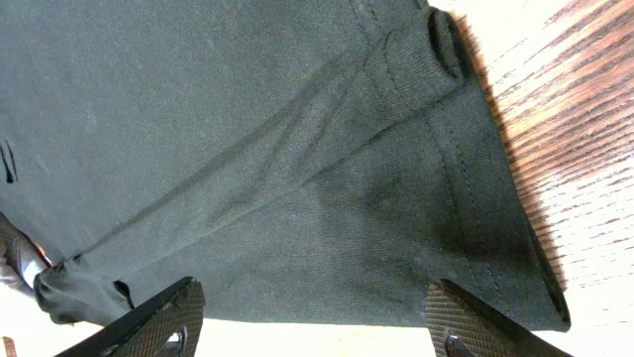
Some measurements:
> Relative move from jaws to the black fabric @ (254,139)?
30 millimetres to the left, 23 millimetres up and 78 millimetres forward
